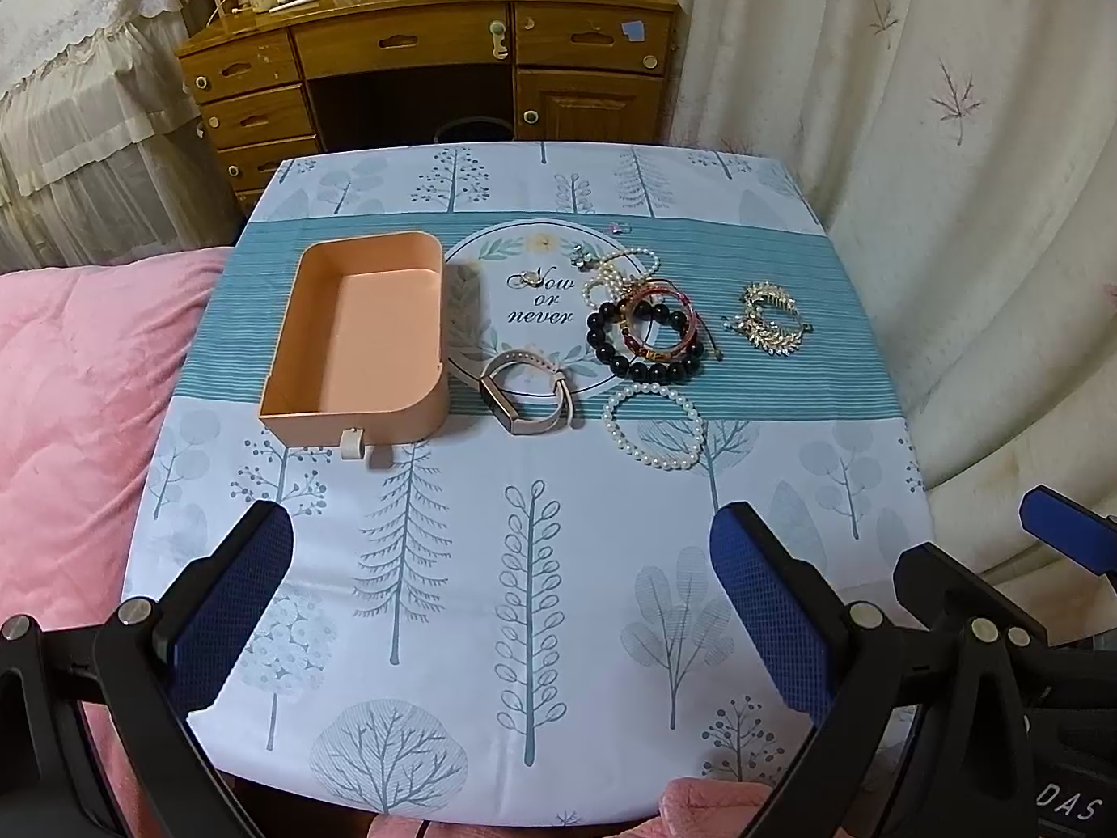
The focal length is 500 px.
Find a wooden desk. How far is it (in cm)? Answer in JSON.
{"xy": [433, 51], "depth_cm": 92.3}
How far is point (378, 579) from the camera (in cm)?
30.2
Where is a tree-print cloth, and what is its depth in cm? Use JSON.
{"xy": [562, 626], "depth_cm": 28.1}
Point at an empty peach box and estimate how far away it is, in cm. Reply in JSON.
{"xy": [360, 343], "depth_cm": 40.7}
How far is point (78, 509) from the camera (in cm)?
45.3
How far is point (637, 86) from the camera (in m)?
0.952
